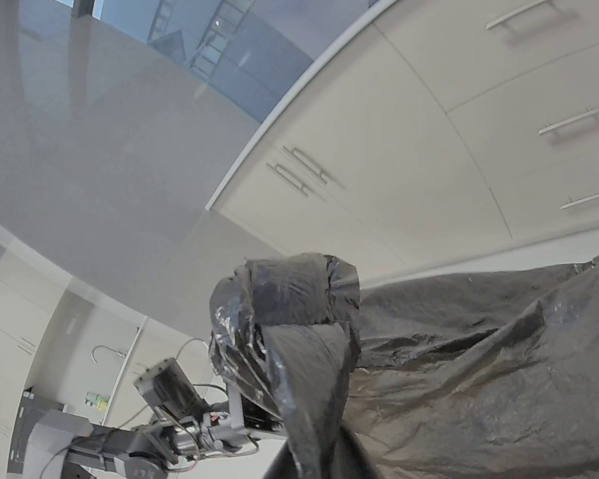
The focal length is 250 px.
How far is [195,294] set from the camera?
2.640 ft

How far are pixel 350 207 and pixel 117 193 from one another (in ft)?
2.52

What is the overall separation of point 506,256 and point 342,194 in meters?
0.59

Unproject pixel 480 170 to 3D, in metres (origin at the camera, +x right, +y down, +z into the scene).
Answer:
(0.401, -0.172, 0.484)

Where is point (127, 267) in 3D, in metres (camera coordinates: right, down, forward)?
(-0.549, 0.069, 0.707)

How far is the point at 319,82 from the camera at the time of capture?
0.48 meters

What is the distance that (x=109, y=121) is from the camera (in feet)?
2.64

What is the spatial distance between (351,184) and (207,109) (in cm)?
82.9

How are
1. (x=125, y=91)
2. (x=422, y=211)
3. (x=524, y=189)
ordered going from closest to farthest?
(x=524, y=189) → (x=422, y=211) → (x=125, y=91)

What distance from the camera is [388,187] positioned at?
0.63 m

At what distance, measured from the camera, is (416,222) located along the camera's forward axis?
68.3 cm

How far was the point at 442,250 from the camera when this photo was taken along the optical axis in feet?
2.38

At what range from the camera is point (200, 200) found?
3.048 feet

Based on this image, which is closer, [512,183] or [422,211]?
[512,183]

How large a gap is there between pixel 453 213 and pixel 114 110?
1.24 m

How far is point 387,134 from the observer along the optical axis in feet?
1.70

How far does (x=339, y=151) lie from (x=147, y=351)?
2104 millimetres

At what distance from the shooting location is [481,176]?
1.610 ft

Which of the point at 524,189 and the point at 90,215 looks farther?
the point at 90,215

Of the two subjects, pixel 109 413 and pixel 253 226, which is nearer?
pixel 253 226

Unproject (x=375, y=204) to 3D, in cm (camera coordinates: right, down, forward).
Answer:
(21.2, -10.3, 68.9)

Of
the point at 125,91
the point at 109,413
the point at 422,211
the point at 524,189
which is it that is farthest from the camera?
the point at 109,413

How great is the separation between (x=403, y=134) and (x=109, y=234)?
0.87 meters
